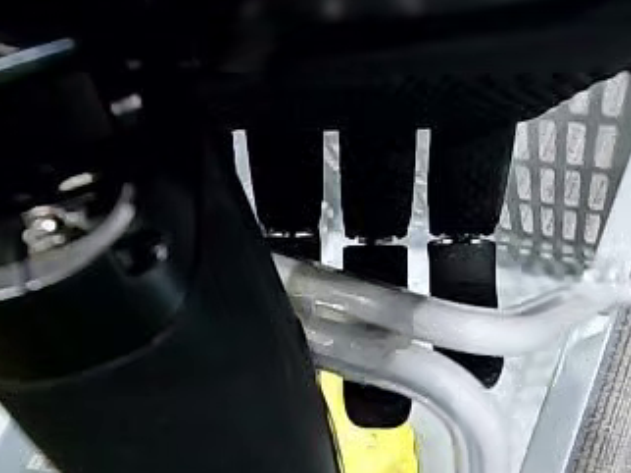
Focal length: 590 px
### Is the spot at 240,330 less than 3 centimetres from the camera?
no

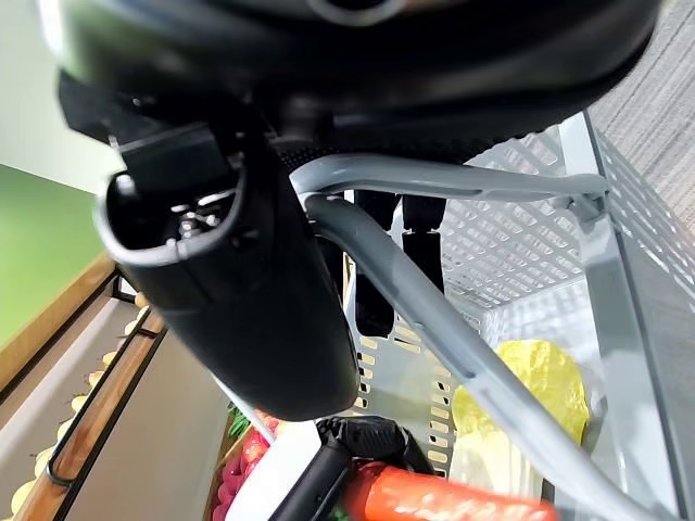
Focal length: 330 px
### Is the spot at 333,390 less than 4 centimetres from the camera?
no

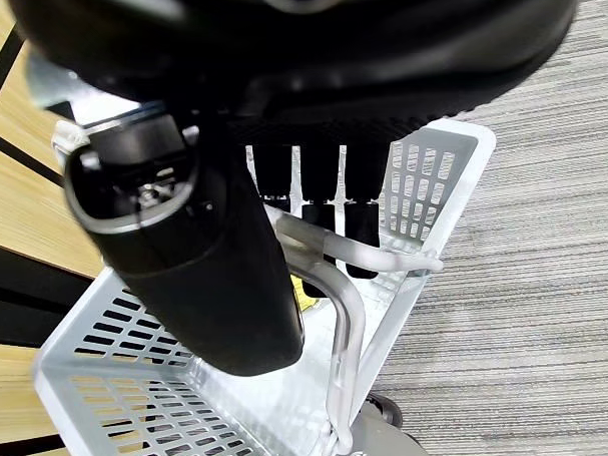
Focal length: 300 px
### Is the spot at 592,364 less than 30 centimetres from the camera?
no

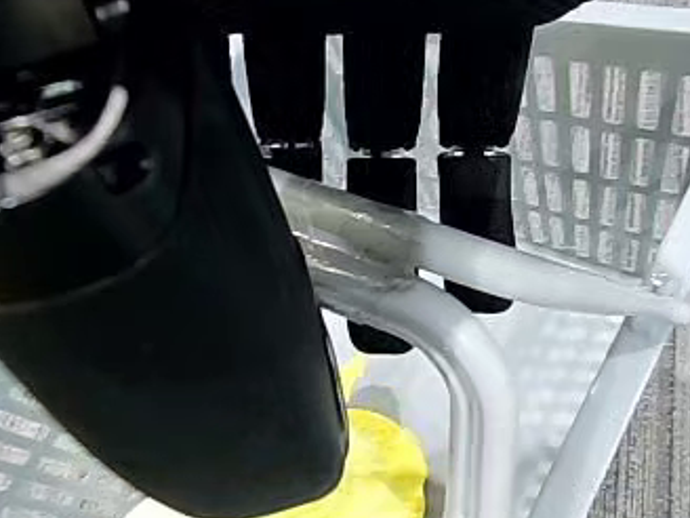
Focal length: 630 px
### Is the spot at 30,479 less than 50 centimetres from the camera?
yes

